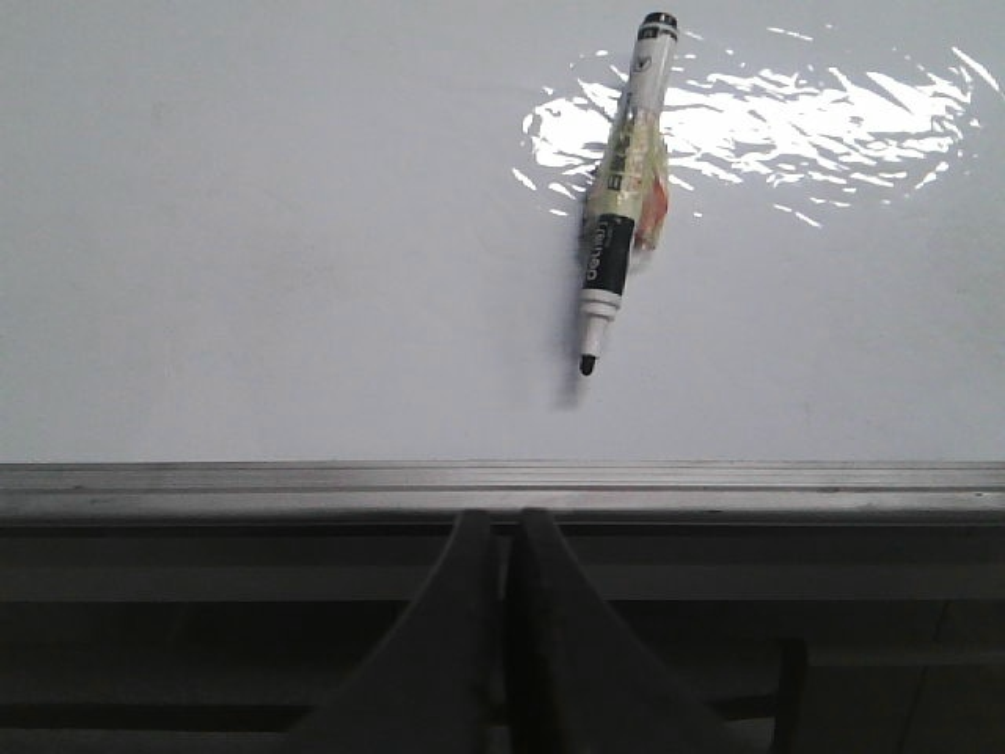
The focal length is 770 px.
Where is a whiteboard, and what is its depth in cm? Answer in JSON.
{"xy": [291, 219], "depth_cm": 29.3}
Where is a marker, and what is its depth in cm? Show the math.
Position in the image: (625, 204)
Opposite edges: (579, 365), (676, 35)
Size in pixels = √((676 - 579)² + (365 - 35)²) = 344 px
Real size ≈ 12.8 cm
Depth = focal length × real size / size in pixels = 770 × 12.8 / 344 = 28.7 cm
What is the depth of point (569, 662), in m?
0.075
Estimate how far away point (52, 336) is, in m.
0.280
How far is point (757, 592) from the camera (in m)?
0.322
